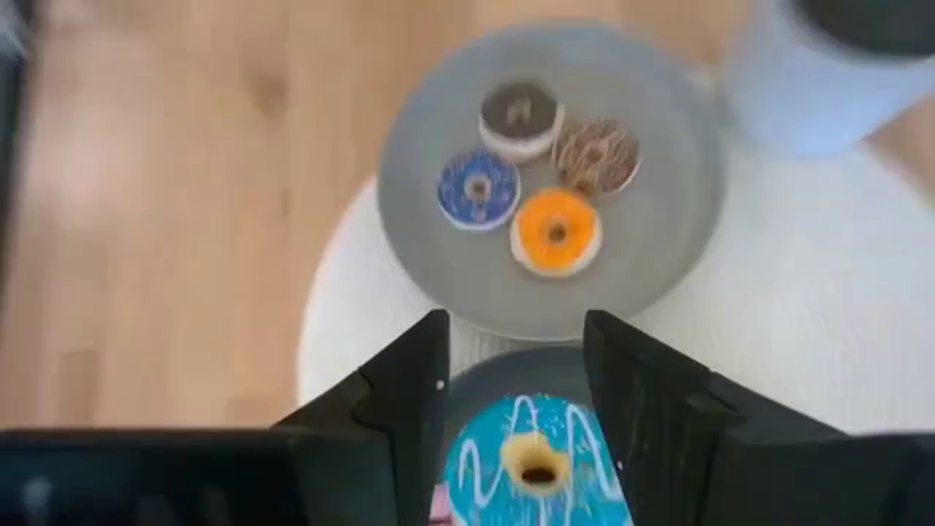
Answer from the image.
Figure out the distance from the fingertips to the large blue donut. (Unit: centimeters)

About 11.3 centimeters

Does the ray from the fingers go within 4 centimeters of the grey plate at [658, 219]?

No

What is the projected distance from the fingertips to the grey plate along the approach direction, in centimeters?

About 15.7 centimeters

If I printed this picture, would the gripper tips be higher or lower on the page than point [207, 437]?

Higher

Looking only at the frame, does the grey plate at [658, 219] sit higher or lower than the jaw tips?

Higher

